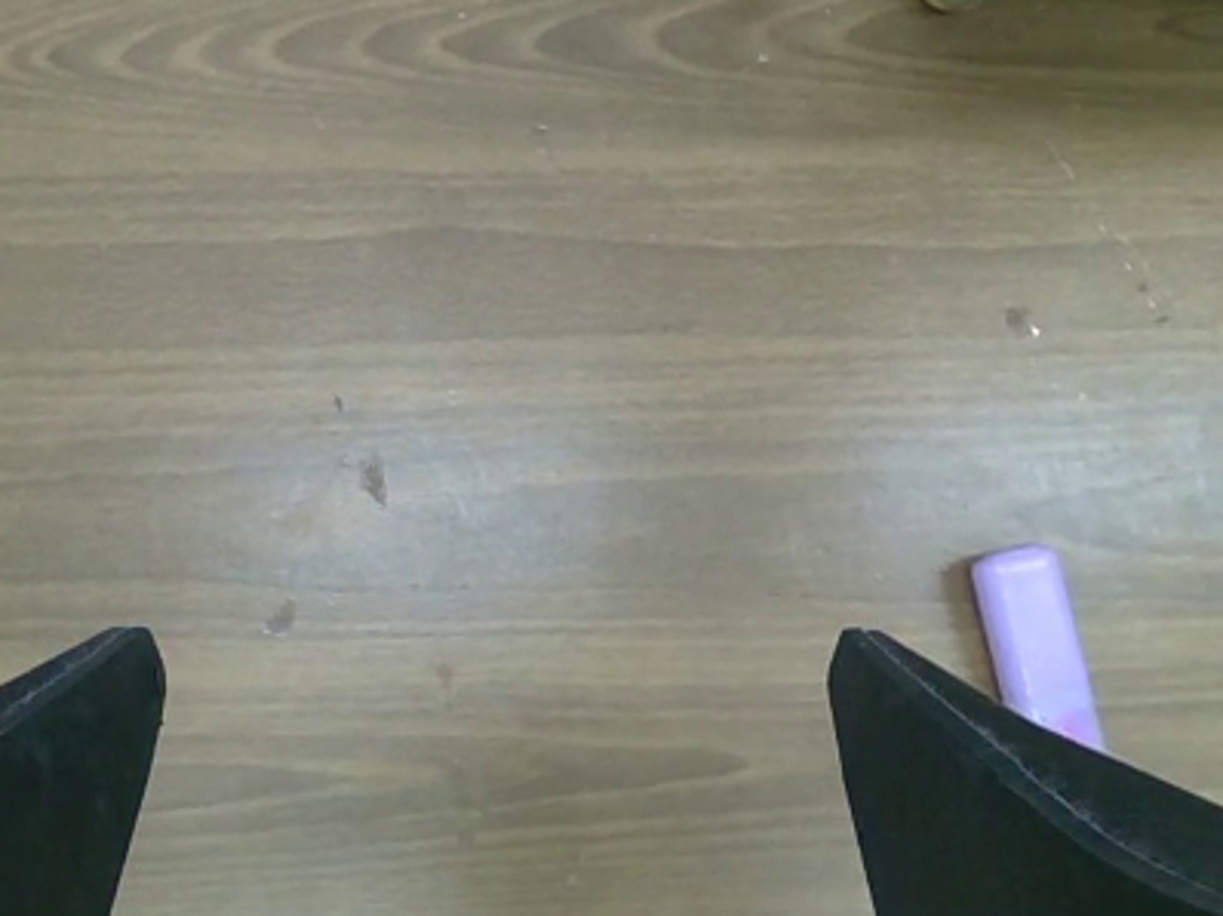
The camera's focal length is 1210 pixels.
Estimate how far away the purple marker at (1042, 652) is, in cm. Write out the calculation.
Real size ≈ 2.3 cm
Edges: (996, 664), (1079, 643)
Size in the image = √((1079 − 996)² + (664 − 643)²) = 86 px
Distance = focal length × real size / size in the image = 1210 × 2.3 / 86 = 32.4 cm
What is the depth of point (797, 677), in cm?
34.1
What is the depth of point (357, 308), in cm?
34.9
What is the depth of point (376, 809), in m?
0.34
